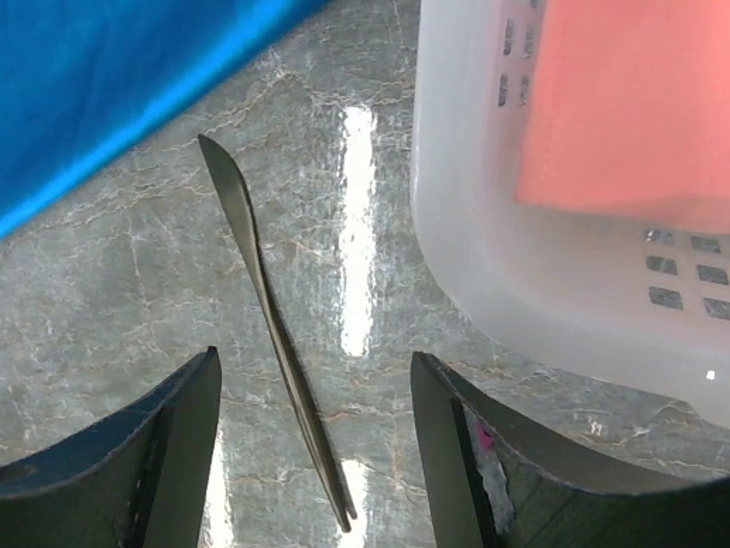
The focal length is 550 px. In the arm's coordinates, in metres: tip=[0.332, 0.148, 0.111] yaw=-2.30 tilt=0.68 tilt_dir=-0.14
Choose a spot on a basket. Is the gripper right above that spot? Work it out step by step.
Basket: at (653, 308)
Where the gripper would land: (411, 271)
Gap right in the image ~ 0.076 m
Gap up in the image ~ 0.026 m, after correcting for the viewing angle (in raw pixels, the point is below the landing spot)
Image right, in the arm's axes = (cos(yaw), sin(yaw)) = (cos(-2.30), sin(-2.30)) = (-0.666, -0.746)
Image up, in the arm's axes = (-sin(yaw), cos(yaw)) = (0.746, -0.666)
Move = gap right * image right + gap up * image up = 0.076 * (-0.666, -0.746) + 0.026 * (0.746, -0.666) = (-0.031, -0.074) m
New position = tip + move = (0.332, 0.148) + (-0.031, -0.074) = (0.301, 0.074) m
Distance to move = sqrt((-0.031)**2 + (-0.074)**2) = 0.080 m
Lined up (within 0.02 m)? 0.080 >= 0.02, so no
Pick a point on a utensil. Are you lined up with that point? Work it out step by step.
Utensil: at (229, 181)
Where the gripper would land: (411, 271)
Gap right in the image ~ -0.087 m
Gap up in the image ~ 0.034 m
Image right, in the arm's axes = (cos(yaw), sin(yaw)) = (cos(-2.30), sin(-2.30)) = (-0.666, -0.746)
Image up, in the arm's axes = (-sin(yaw), cos(yaw)) = (0.746, -0.666)
Move = gap right * image right + gap up * image up = -0.087 * (-0.666, -0.746) + 0.034 * (0.746, -0.666) = (0.083, 0.042) m
New position = tip + move = (0.332, 0.148) + (0.083, 0.042) = (0.415, 0.190) m
Distance to move = sqrt(0.083**2 + 0.042**2) = 0.093 m
Lined up (within 0.02 m)? 0.093 >= 0.02, so no
